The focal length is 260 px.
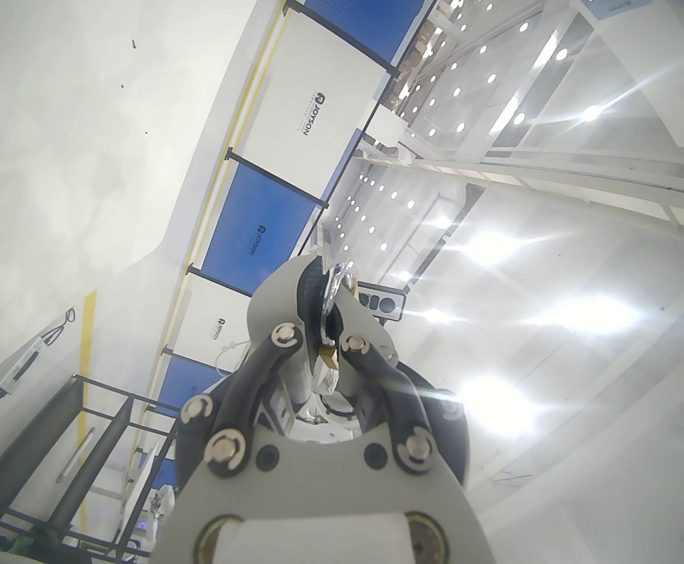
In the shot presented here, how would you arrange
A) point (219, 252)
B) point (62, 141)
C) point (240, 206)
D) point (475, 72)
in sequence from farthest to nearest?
point (475, 72) > point (219, 252) > point (240, 206) > point (62, 141)

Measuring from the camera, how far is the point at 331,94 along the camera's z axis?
247.3 centimetres

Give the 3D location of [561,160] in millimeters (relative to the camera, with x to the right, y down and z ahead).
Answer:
(3417, -1808, 3561)

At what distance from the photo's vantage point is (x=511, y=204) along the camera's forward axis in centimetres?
454.3

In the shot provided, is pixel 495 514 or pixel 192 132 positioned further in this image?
pixel 495 514

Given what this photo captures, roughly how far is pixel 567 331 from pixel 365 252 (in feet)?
14.21

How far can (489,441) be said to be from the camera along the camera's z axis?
4.96 meters

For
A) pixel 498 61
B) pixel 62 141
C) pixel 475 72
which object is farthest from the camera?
pixel 475 72

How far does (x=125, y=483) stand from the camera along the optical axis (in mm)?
3436

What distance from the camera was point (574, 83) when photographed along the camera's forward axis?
3358 mm

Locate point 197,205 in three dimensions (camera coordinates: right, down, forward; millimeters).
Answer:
(-1424, -822, 2688)

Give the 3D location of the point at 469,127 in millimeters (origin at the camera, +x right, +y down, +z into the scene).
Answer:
(2684, -3017, 4822)

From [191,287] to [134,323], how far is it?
109.3 centimetres

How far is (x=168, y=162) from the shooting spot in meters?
0.38

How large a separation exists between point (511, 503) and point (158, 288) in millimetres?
7174

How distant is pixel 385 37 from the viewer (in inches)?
88.22

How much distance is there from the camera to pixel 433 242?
5.41 m

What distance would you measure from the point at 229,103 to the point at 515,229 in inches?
187.30

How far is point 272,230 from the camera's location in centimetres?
312.9

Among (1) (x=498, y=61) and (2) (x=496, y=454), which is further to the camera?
(2) (x=496, y=454)

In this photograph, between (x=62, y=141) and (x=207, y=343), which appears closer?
(x=62, y=141)

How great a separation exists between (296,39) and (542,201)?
446.4cm

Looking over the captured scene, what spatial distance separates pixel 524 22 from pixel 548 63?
0.98 metres
